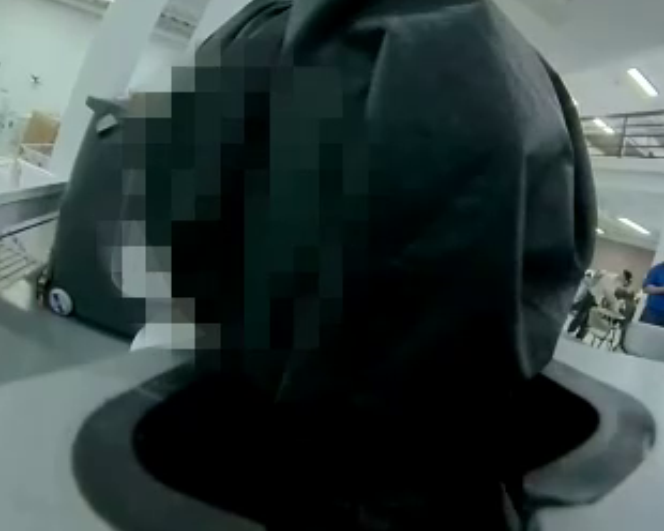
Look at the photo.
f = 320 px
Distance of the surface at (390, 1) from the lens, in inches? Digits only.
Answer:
3.3
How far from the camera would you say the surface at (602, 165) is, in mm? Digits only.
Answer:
4198
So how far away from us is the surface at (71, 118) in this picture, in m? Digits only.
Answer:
1.448
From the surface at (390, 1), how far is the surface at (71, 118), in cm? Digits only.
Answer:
212.8
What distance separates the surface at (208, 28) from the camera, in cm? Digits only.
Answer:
215.1
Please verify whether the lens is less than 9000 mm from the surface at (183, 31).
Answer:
yes
